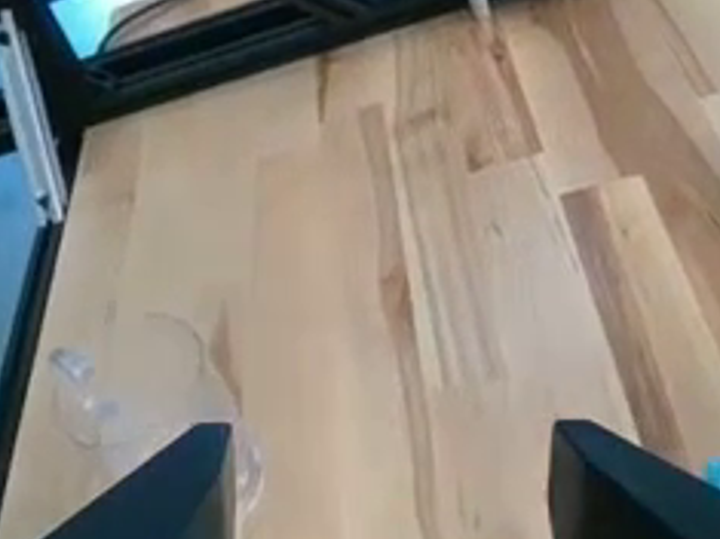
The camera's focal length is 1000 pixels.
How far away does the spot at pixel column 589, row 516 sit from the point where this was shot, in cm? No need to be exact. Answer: 9 centimetres.
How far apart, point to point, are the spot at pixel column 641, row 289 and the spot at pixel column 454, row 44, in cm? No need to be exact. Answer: 27 centimetres.
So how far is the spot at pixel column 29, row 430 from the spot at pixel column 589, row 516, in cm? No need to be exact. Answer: 50 centimetres.
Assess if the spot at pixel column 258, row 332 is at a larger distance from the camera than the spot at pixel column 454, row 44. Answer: No.
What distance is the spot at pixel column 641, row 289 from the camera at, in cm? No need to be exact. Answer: 49 centimetres.
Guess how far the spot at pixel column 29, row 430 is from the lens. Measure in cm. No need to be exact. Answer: 55 centimetres.
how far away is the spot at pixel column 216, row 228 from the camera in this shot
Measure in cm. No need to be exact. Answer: 63 centimetres.
